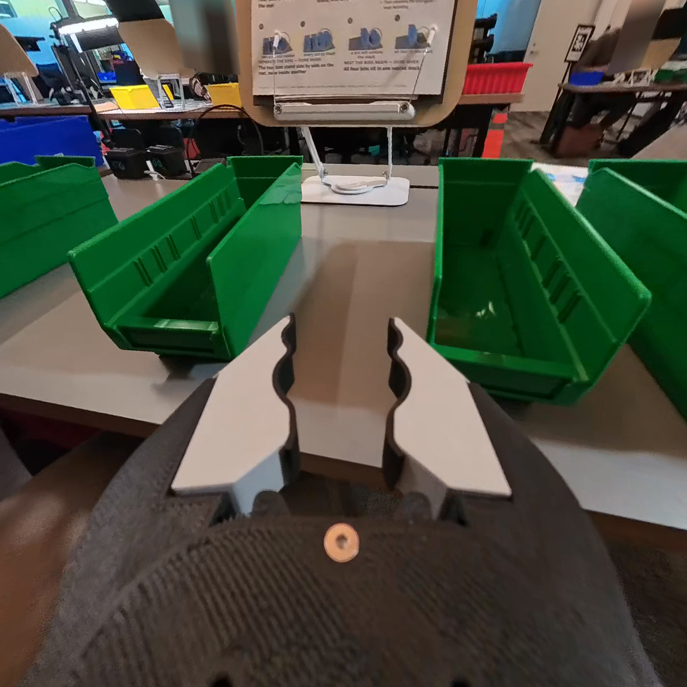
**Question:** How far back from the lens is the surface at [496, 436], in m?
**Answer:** ~0.074 m.

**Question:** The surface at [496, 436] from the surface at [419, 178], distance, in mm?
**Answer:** ~694 mm.

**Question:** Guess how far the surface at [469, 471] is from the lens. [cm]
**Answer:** ~6.5 cm.

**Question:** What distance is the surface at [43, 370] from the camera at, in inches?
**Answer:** ~10.2 in.

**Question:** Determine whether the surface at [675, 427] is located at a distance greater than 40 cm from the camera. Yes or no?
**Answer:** No.

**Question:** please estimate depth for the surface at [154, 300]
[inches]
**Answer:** ~10.2 in.

